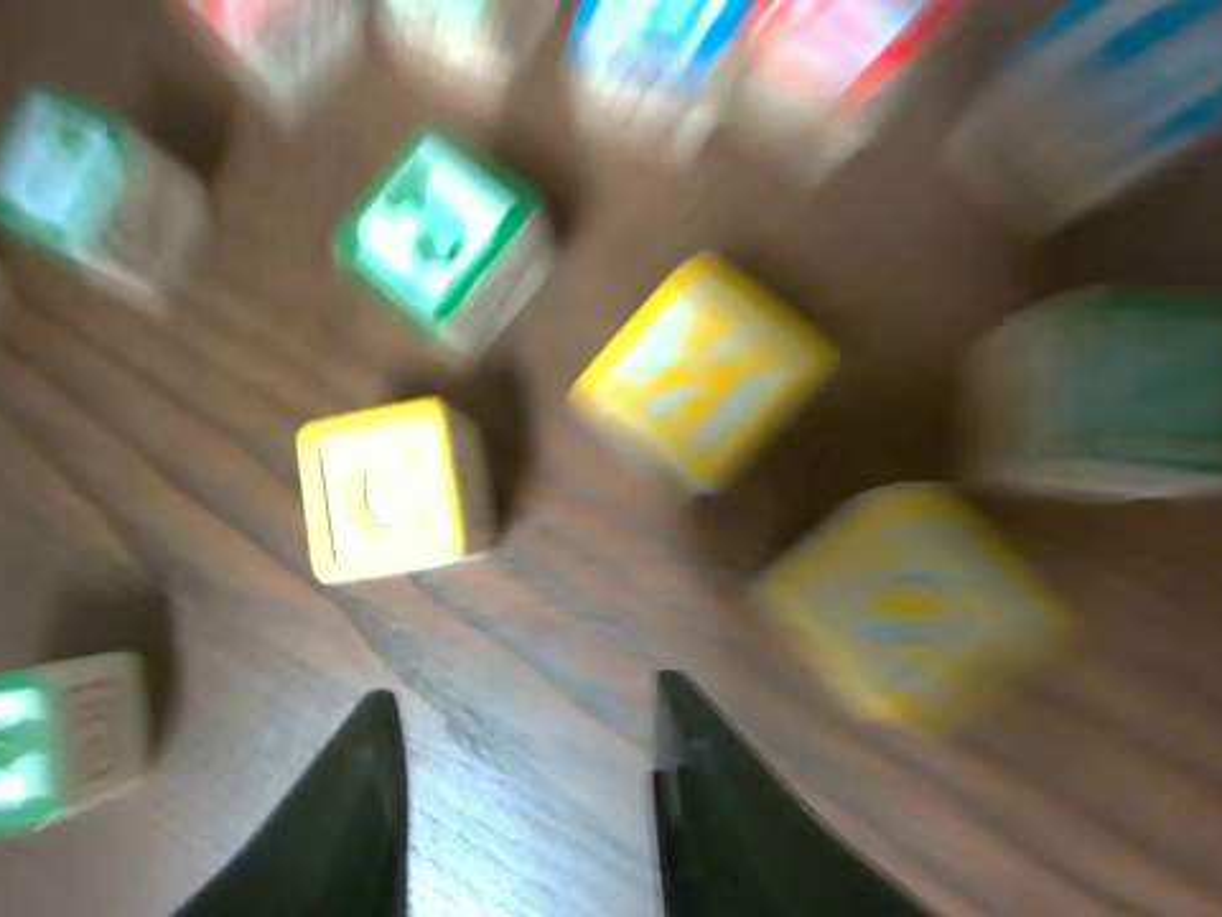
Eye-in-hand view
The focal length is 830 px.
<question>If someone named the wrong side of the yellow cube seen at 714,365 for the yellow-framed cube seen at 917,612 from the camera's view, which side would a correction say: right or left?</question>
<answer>right</answer>
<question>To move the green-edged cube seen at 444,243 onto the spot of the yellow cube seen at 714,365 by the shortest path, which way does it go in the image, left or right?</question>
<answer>right</answer>
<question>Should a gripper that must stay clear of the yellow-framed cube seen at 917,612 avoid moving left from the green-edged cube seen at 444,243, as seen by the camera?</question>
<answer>no</answer>
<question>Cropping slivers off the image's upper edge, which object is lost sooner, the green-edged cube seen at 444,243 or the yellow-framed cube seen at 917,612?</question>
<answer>the green-edged cube</answer>
